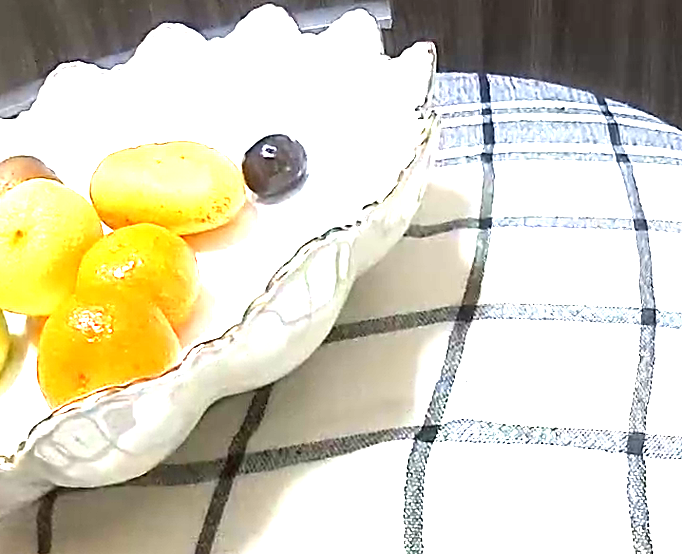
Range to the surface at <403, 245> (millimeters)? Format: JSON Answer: {"estimate_mm": 260}
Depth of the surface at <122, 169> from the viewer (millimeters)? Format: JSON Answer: {"estimate_mm": 270}
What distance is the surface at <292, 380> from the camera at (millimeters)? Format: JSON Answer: {"estimate_mm": 217}
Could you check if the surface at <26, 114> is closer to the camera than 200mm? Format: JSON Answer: {"estimate": false}
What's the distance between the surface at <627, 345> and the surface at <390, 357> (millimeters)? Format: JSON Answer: {"estimate_mm": 80}
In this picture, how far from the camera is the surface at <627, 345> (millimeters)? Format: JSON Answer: {"estimate_mm": 200}
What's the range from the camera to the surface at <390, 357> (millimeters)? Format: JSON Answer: {"estimate_mm": 216}
